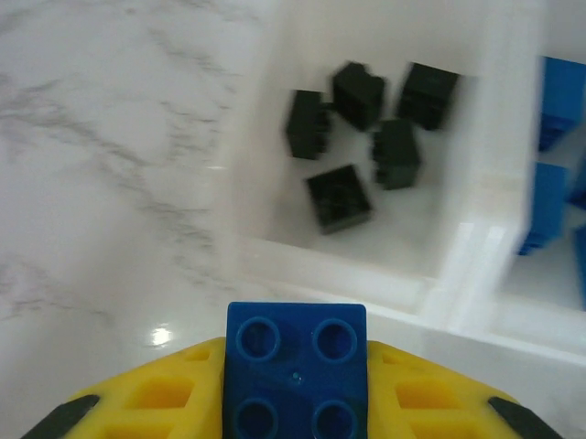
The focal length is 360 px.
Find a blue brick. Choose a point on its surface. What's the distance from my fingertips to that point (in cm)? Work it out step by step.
Where the fingertips would meet: at (295, 361), depth: about 9.3 cm
Blue brick: at (546, 229), depth: about 17.5 cm
Forward = object depth - fingertip depth = 17.5 - 9.3 = 8.2 cm
Right of the fingertips: about 12.4 cm
Down from the fingertips: about -3.3 cm
Distance = sqrt(forward^2 + right^2 + down^2) = sqrt(8.2^2 + 12.4^2 + (-3.3)^2) = 15.2 cm
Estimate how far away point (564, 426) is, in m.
0.18
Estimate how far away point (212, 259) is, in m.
0.23
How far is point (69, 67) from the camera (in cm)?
30.8
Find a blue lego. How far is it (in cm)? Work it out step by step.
Location: (296, 372)
Edges: (224, 370), (366, 370)
Size in pixels = 366 - 224 = 142 px
Real size: about 3.0 cm
Depth = focal length * real size / size in pixels = 360 * 3.0 / 142 = 7.6 cm
